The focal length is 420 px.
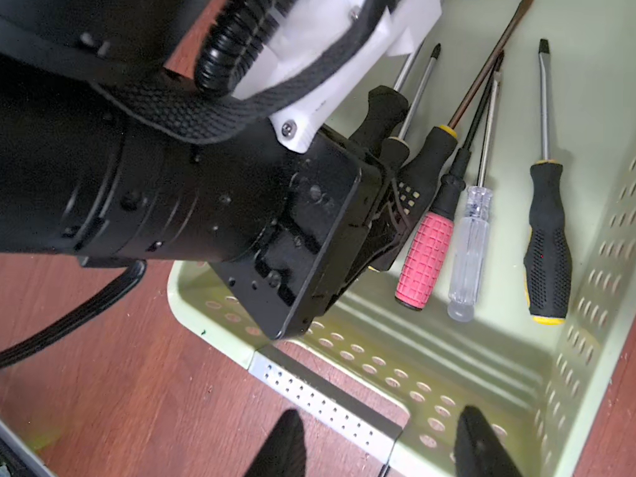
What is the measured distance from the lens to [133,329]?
1.224ft

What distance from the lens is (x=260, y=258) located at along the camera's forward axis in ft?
0.524

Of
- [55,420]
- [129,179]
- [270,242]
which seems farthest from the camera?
[55,420]

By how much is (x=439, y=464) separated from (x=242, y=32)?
17.2 cm

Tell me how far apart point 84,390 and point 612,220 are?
1.348 ft

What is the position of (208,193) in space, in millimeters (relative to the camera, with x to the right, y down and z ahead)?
(-31, -13, 131)

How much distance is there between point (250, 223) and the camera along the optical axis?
0.147m

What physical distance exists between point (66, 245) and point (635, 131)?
0.264m

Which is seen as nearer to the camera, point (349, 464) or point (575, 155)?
point (575, 155)

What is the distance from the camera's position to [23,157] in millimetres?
96

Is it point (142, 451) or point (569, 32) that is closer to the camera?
point (569, 32)

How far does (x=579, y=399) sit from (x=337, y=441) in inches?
6.63

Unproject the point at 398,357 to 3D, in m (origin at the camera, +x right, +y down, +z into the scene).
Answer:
(0.052, 0.069, 0.266)

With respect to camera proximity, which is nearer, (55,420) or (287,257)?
(287,257)

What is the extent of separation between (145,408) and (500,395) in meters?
0.269

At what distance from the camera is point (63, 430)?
1.318 ft

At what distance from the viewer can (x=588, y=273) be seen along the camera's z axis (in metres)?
0.212

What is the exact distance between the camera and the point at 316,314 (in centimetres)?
15.4

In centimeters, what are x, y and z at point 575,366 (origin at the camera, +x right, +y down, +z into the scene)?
(11.7, 5.5, 18.0)

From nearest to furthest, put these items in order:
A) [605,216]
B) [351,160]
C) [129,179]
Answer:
1. [129,179]
2. [351,160]
3. [605,216]

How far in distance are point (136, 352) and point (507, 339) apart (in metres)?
0.285

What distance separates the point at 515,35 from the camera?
239 mm

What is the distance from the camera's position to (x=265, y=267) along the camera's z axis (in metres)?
0.160
